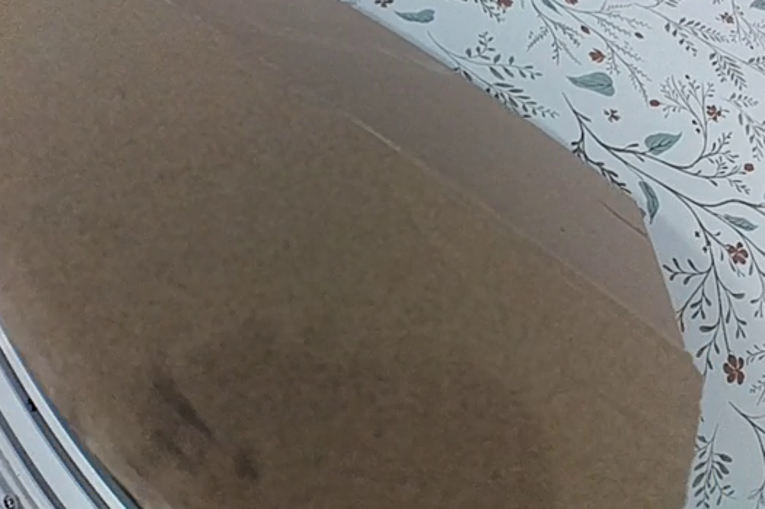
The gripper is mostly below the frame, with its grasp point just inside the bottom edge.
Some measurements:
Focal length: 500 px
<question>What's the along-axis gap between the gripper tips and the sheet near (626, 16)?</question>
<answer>About 31.0 cm along the axis.</answer>
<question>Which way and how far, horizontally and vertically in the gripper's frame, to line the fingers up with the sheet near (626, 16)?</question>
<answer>The gripper should go 15.7 cm right and 9.8 cm up.</answer>
